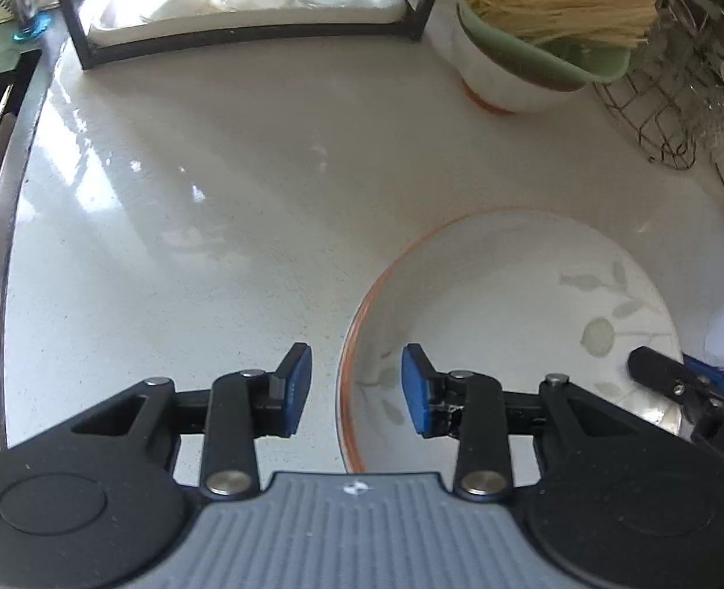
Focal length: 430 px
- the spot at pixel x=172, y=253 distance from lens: 240 mm
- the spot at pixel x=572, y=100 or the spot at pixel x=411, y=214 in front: The spot at pixel x=411, y=214
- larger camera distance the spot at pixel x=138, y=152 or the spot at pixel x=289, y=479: The spot at pixel x=138, y=152
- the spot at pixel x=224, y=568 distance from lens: 45 mm
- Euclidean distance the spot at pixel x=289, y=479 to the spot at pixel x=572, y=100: 427 mm
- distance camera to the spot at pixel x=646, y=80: 414 mm
